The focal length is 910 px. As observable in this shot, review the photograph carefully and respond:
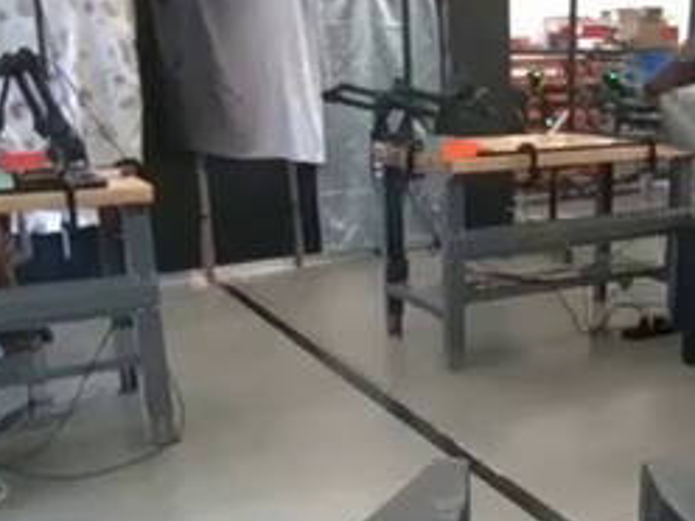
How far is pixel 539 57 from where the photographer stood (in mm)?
4528

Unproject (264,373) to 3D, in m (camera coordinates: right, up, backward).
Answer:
(-0.332, -0.476, -3.834)

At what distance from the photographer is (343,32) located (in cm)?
485.8

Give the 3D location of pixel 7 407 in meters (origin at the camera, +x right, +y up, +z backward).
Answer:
(-1.256, -0.559, -3.564)

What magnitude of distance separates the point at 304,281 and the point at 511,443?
2.467 metres

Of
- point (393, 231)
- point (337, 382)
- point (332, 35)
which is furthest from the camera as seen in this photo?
point (332, 35)

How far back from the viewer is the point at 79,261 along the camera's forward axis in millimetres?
3404

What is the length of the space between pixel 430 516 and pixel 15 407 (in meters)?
3.764

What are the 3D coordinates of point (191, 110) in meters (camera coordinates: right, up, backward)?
(-0.721, 0.706, -4.588)

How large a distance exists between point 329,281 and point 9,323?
2485 mm

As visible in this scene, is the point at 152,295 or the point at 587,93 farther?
the point at 587,93

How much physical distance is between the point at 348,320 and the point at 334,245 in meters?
1.125

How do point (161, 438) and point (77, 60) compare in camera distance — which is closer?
point (161, 438)

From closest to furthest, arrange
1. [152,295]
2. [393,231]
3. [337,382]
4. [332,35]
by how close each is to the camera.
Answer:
[152,295], [337,382], [393,231], [332,35]

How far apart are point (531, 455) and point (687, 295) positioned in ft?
4.072

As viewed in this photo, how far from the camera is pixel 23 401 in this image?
3615mm

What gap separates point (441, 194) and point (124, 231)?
4.029 ft

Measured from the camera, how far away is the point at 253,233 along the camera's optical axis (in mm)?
5335

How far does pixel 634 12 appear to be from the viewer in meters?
4.811

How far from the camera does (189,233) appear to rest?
5164mm

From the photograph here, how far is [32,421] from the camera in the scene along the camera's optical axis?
3446 mm

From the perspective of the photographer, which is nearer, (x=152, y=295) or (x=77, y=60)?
(x=152, y=295)

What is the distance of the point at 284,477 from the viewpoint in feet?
9.344
